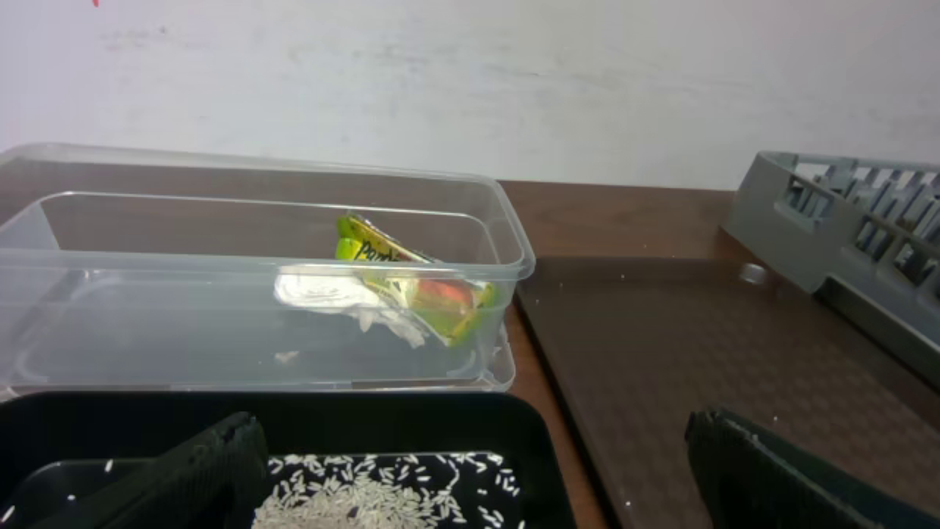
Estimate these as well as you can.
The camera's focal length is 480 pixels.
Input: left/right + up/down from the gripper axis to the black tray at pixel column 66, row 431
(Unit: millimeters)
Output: Left by 200 millimeters; down by 104 millimeters.
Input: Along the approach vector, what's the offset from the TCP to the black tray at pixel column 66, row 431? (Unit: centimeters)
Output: Approximately 10.2 centimeters.
